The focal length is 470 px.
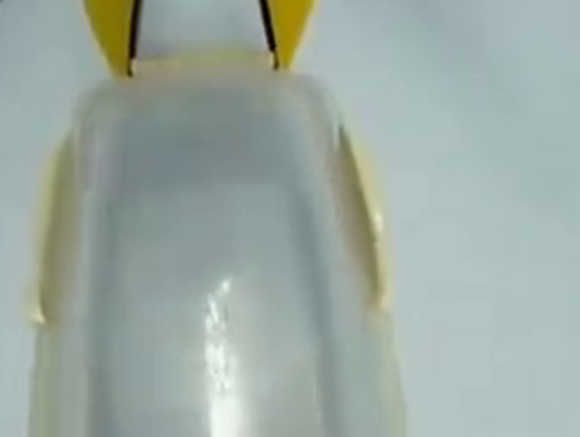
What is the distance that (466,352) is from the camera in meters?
0.220

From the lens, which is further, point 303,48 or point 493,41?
point 493,41

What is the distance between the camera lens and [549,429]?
0.665 ft

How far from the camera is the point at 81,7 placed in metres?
0.352

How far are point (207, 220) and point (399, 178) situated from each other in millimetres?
123

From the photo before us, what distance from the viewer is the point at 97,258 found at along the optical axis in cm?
19.5

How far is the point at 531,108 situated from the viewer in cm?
33.7

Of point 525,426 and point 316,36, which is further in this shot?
point 316,36

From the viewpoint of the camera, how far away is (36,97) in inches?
11.31

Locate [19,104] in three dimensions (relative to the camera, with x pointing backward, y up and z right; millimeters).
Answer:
(-283, 87, -181)

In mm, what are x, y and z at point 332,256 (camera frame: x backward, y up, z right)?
(-209, -16, 19)

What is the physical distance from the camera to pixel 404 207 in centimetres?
26.3

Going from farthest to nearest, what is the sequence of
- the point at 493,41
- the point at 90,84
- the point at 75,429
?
the point at 493,41 > the point at 90,84 > the point at 75,429

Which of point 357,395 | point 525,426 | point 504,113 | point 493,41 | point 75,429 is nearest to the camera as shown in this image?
point 75,429

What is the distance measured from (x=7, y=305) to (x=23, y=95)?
16.3cm

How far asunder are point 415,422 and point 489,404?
42 mm

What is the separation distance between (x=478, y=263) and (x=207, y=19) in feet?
0.857

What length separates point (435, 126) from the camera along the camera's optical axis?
304 millimetres

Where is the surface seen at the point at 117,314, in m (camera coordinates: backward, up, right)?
(-0.181, -0.038, -0.070)

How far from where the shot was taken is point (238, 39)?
0.332m

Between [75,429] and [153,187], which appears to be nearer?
[75,429]

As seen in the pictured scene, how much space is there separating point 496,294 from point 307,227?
11.3cm

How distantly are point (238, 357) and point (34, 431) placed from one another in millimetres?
99
